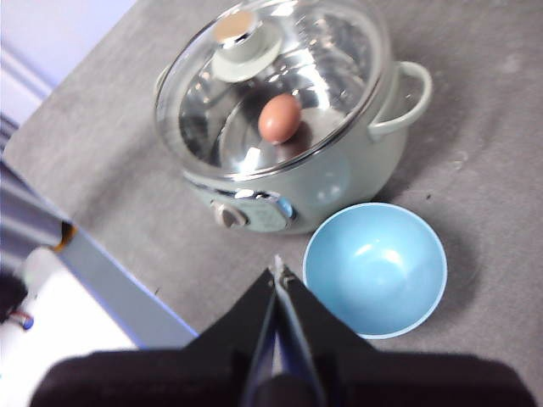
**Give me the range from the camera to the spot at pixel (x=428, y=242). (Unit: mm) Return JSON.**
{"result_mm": 330}

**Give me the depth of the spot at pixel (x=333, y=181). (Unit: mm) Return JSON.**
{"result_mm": 336}

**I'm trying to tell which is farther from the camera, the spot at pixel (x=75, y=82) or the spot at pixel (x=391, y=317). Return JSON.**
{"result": "spot at pixel (x=75, y=82)"}

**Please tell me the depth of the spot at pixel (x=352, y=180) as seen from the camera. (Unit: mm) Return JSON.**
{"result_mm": 347}

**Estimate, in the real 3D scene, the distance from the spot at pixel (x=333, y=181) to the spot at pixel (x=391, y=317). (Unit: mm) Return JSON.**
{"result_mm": 130}

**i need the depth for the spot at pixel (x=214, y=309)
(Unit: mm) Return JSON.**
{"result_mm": 427}

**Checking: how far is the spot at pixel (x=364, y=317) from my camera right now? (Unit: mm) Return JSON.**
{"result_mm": 348}

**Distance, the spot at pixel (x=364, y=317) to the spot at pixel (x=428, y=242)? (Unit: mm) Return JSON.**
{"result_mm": 88}

